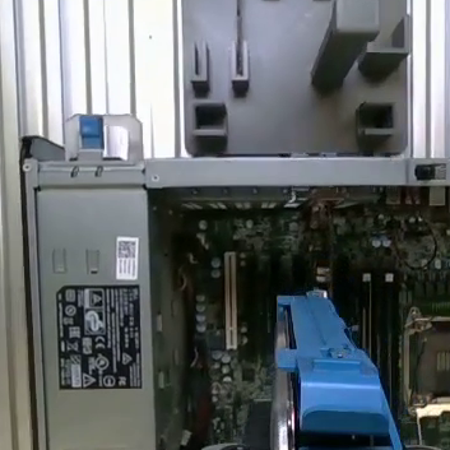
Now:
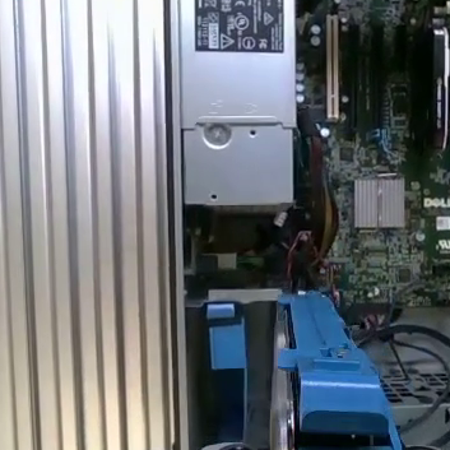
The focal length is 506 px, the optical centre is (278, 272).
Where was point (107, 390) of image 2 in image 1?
out of view
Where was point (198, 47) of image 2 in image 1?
[62, 386]
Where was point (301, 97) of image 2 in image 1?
[203, 327]
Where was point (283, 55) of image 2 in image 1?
[142, 390]
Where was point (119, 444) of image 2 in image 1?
out of view
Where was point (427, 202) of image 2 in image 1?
hidden
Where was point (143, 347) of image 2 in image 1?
out of view
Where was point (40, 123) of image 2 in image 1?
out of view
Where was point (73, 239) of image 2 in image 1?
out of view
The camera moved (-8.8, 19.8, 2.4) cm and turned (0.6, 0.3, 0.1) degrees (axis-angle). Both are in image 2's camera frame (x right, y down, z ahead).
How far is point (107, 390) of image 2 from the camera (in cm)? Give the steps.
In image 1: out of view, so can't triangulate
Depth ≈ 45.6 cm
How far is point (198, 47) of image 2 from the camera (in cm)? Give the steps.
In image 1: (62, 386)
Lens distortion: small
Without the rotation = (62, 386) rotated by (-0.6, -0.3, -0.1) degrees = (59, 392)
Disparity in y = 392 - 47 = 345 px
Pixels from centre = 392 - 272 = 120 px
Depth = (focal length * move down - pixels from centre * move ahead) / disparity = (506 * 19.8 - 120 * 2.4) / 345 = (10018.8 - 288) / 345 = 9730.8 / 345 = 28.2 cm
